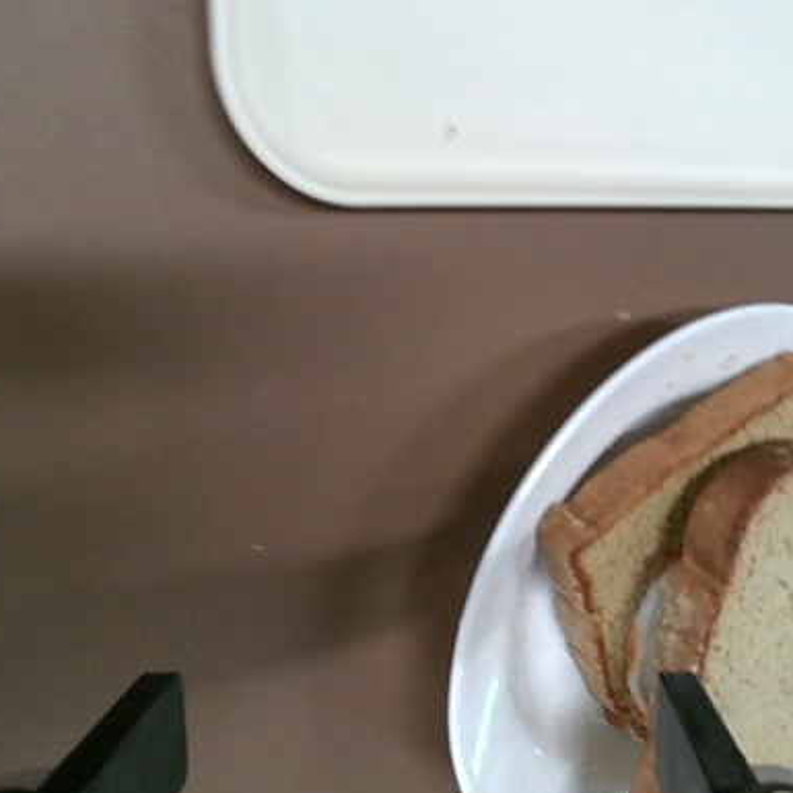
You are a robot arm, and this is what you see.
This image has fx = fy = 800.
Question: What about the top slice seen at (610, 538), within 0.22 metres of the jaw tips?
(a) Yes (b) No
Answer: a

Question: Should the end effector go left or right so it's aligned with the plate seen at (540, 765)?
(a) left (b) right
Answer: b

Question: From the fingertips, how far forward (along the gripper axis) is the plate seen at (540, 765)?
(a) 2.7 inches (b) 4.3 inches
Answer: b

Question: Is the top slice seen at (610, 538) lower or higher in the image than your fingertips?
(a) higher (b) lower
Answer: a

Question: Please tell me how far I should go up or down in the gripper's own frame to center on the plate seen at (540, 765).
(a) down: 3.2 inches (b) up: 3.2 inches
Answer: a

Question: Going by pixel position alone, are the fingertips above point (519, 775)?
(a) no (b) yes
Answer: b

